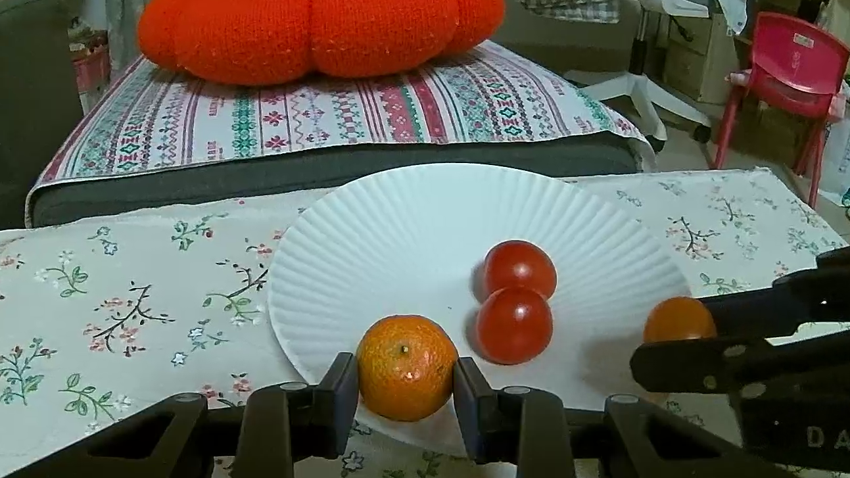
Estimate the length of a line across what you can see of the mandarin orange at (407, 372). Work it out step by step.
Actual size ≈ 3.4 cm
Edges: (407, 315), (407, 422)
Size in the image = 422 − 315 = 107 px
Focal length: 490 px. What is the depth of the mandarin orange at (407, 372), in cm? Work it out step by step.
Distance from the camera = focal length × actual size ÷ size in the image = 490 × 3.4 ÷ 107 = 15.6 cm
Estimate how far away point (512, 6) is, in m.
1.738
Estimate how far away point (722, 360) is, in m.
0.122
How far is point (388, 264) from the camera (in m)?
0.273
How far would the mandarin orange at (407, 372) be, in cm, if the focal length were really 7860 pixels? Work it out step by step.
Distance from the camera = focal length × actual size ÷ size in the image = 7860 × 3.4 ÷ 107 = 249.8 cm
